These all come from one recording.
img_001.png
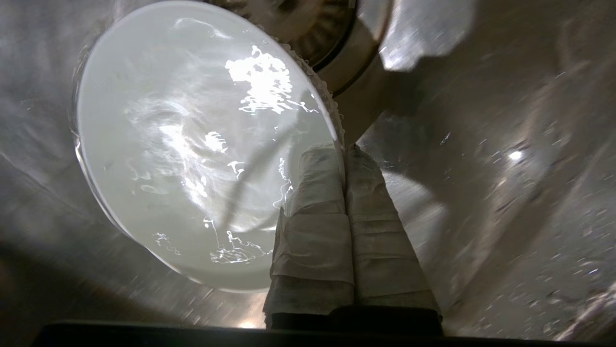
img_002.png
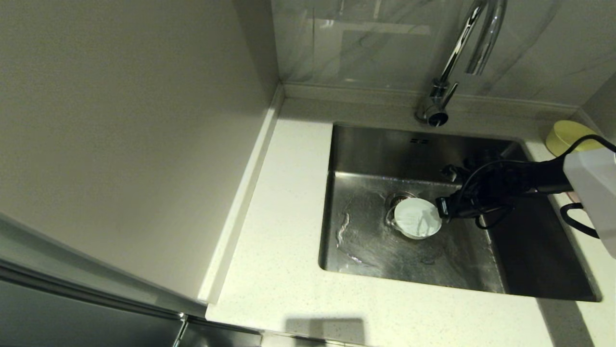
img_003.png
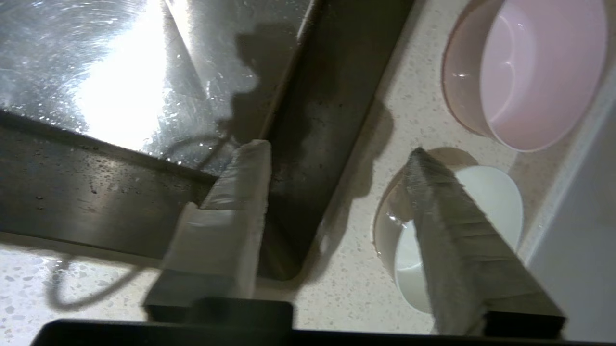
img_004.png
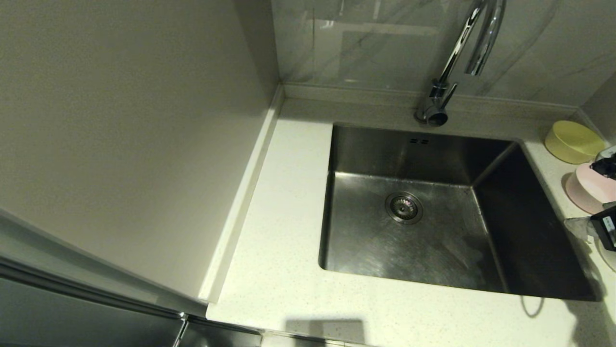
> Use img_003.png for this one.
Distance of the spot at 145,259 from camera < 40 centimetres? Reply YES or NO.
YES
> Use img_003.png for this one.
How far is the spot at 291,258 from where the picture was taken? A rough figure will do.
approx. 26 centimetres
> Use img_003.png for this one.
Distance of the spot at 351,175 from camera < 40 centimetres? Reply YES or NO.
YES
